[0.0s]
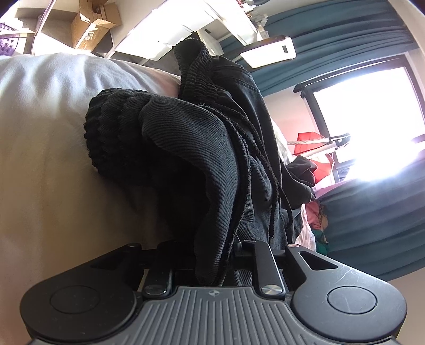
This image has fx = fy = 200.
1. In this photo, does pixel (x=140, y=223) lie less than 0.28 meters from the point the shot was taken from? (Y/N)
Y
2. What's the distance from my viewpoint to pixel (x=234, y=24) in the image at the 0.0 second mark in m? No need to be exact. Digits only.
1.0
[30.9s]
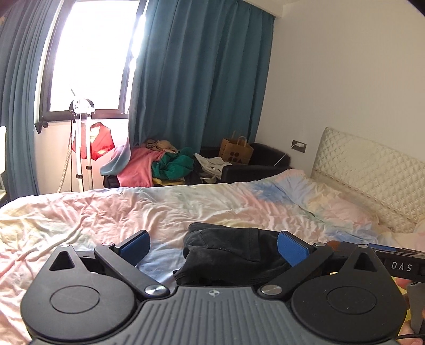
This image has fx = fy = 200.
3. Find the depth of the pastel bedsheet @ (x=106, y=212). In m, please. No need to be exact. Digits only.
0.7
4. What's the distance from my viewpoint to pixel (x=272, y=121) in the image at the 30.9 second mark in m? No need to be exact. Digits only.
2.0
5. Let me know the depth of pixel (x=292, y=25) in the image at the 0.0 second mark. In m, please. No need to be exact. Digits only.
1.4
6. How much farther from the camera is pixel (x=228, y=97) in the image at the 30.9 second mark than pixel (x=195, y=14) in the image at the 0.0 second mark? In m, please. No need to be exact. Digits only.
1.1
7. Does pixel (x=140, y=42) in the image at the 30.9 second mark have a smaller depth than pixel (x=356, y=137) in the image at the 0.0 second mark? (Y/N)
Y
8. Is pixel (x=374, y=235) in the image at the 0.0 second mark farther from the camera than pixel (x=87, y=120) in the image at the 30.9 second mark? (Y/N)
Y
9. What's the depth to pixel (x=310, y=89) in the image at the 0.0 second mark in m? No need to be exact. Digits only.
1.7
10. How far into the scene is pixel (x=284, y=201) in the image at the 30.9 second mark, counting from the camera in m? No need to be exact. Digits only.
1.1
